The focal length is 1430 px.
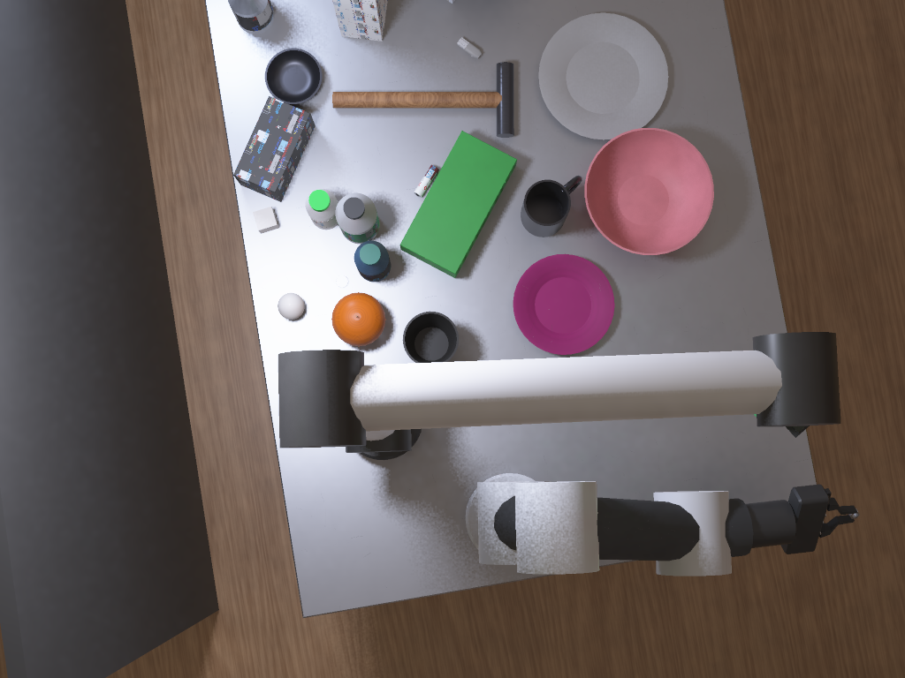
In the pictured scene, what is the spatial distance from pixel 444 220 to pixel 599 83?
12.75 inches

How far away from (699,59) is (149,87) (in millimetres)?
1175

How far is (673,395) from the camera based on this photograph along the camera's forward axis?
152.2 centimetres

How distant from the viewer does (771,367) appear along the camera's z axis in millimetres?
1538

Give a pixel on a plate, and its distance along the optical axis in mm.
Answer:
(563,304), 2150 mm

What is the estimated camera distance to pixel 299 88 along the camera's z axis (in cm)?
218.0

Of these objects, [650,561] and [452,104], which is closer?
[452,104]

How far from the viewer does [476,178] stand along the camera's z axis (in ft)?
6.965

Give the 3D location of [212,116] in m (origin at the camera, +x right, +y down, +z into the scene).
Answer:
(-0.474, -0.441, 2.834)

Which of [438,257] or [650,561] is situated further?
[650,561]

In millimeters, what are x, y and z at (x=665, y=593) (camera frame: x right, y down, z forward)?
(407, 489, 2749)

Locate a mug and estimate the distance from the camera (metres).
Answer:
(547, 206), 2.163 metres

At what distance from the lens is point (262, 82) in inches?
86.01

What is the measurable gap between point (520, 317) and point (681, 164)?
33.2 cm

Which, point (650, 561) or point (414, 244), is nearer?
point (414, 244)

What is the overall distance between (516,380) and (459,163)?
2.279 ft

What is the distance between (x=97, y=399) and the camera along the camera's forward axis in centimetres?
205.6

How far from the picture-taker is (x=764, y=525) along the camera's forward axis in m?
1.906

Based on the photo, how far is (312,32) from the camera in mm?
2192
